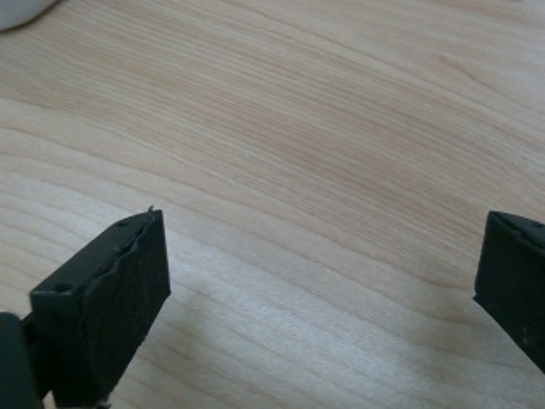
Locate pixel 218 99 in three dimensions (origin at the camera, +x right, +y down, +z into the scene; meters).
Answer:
(-0.021, -0.042, 0.148)

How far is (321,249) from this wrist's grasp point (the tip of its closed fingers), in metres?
0.009

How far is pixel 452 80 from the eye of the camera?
5.88 inches

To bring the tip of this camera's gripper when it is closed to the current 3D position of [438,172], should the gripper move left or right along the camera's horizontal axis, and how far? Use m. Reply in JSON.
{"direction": "right", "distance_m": 0.045}

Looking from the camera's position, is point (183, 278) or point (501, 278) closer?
point (501, 278)

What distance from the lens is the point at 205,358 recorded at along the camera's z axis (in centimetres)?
10.2

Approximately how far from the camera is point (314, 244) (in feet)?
0.384

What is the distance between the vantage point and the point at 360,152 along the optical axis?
0.438 ft

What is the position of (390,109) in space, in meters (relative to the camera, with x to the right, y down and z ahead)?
(0.046, -0.037, 0.143)

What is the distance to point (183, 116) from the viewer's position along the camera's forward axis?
145 mm

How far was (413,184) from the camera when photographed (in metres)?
0.126

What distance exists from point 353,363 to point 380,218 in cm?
4.6

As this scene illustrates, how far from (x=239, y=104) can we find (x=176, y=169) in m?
0.037

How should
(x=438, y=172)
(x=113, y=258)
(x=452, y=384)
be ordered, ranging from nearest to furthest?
(x=113, y=258), (x=452, y=384), (x=438, y=172)

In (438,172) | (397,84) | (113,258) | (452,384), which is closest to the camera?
(113,258)

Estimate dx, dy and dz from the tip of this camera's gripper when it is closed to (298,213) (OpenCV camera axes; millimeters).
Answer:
(-6, -3, 11)

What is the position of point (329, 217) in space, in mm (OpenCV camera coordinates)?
(19, 4, 121)

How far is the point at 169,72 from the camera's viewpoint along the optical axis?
157mm

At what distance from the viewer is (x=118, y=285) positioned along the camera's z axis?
0.228 ft

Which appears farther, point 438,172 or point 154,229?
point 438,172

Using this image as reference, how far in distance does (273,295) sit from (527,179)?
0.098m

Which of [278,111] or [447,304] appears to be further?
[278,111]

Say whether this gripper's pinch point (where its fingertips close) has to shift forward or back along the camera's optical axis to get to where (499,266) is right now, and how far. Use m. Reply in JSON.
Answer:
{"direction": "back", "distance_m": 0.031}

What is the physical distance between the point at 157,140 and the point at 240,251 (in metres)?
0.055

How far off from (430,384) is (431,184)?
0.064m

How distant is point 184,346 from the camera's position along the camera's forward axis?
0.342ft
